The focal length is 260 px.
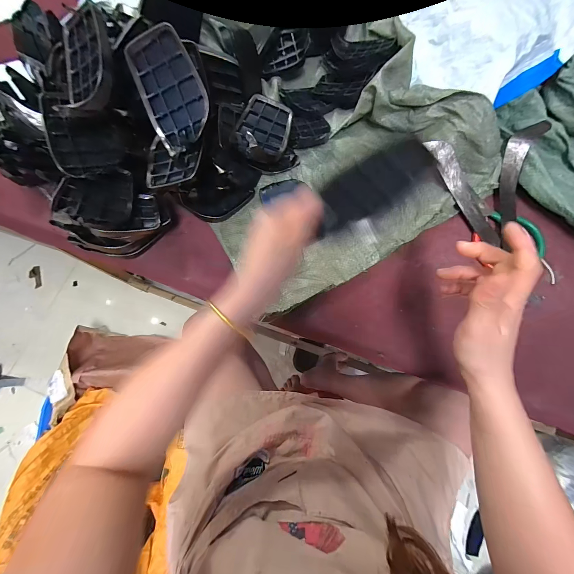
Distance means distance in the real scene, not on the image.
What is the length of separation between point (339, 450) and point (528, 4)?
754 millimetres

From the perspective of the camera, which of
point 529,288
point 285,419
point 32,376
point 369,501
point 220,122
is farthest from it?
point 32,376

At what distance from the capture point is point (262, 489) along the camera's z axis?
1.111 feet

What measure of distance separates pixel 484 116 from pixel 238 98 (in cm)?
38.4

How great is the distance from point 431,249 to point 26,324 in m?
1.52

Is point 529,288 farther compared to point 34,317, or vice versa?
point 34,317

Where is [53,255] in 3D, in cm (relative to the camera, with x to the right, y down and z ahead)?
(-102.2, -13.8, 113.6)

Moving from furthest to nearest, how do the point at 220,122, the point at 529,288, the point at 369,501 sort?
the point at 220,122 > the point at 369,501 > the point at 529,288

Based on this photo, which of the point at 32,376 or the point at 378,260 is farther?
the point at 32,376

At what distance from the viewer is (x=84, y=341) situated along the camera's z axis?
98.7 centimetres

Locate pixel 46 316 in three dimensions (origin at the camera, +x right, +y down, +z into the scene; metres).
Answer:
(-1.023, 0.125, 1.103)

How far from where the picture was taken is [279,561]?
21.1 cm

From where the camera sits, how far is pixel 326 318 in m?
0.41

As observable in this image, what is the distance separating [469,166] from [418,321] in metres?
0.28

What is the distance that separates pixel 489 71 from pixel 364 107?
18.7cm

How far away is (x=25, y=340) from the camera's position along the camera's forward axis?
42.37 inches

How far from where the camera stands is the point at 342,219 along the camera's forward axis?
27.8 centimetres

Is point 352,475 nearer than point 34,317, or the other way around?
point 352,475

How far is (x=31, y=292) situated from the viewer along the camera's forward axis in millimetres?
1127

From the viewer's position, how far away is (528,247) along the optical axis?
219 mm

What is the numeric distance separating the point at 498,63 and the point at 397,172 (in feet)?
1.11

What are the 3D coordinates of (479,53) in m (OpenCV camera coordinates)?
(0.300, -0.363, 0.404)

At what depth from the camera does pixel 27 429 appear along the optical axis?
1.04 metres
